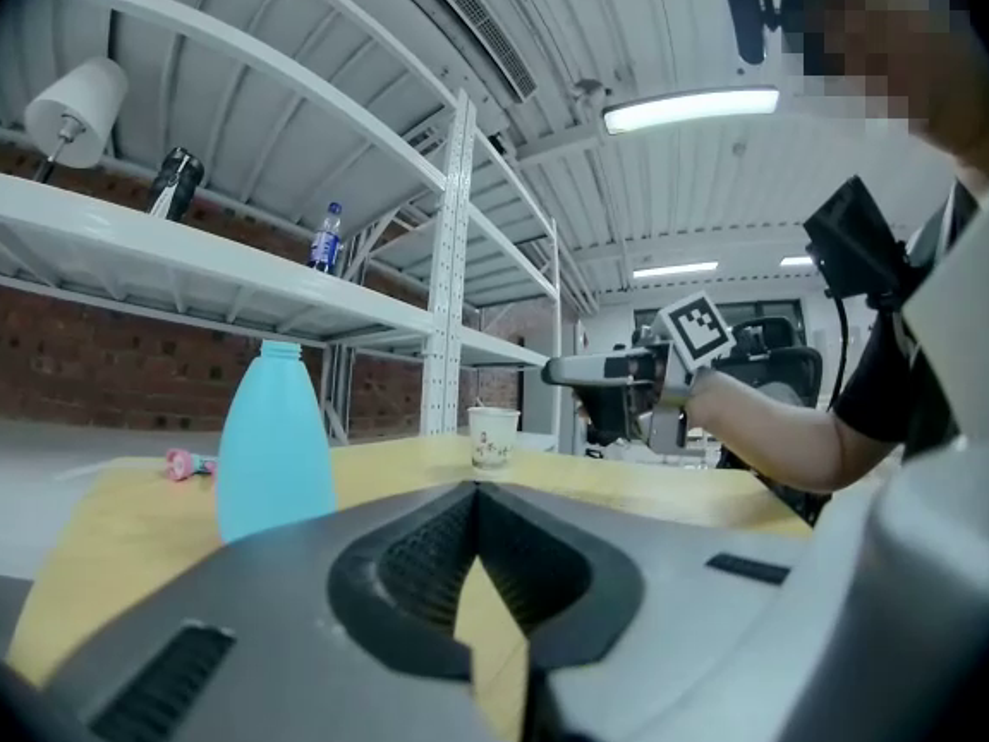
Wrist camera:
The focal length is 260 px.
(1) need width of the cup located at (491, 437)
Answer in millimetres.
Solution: roughly 64 mm
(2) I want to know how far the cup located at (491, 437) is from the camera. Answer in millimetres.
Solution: roughly 342 mm
